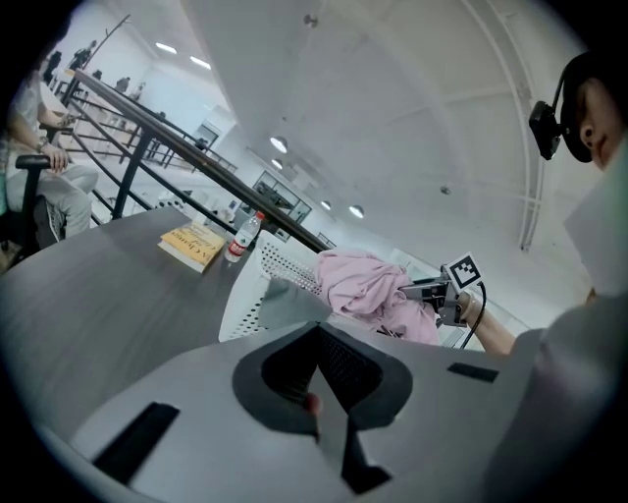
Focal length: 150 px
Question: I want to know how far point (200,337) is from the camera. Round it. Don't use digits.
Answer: nine inches

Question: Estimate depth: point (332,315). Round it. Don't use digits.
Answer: eleven inches

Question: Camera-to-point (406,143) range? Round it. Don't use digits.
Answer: ninety-two inches

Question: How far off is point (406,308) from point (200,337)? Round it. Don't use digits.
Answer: eighteen inches

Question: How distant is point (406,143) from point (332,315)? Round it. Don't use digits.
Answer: one hundred thirty-nine inches

